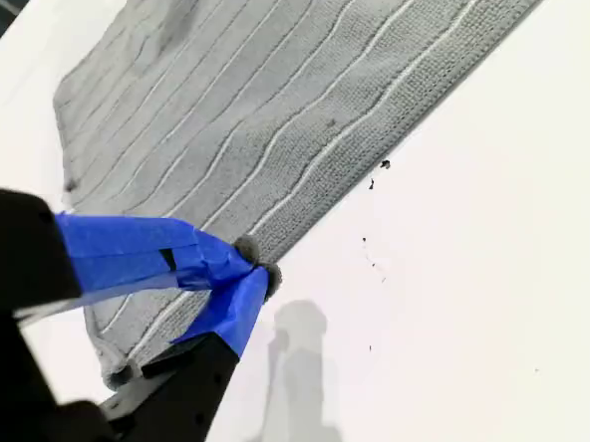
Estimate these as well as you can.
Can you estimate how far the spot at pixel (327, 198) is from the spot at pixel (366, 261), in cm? about 3.0 cm
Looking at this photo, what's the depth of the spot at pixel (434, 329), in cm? about 12.6 cm
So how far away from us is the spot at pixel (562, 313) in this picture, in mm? about 109 mm
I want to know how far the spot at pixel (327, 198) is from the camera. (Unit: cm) about 16.3 cm
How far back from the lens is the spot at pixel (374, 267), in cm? about 14.3 cm
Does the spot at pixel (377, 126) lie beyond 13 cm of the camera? yes
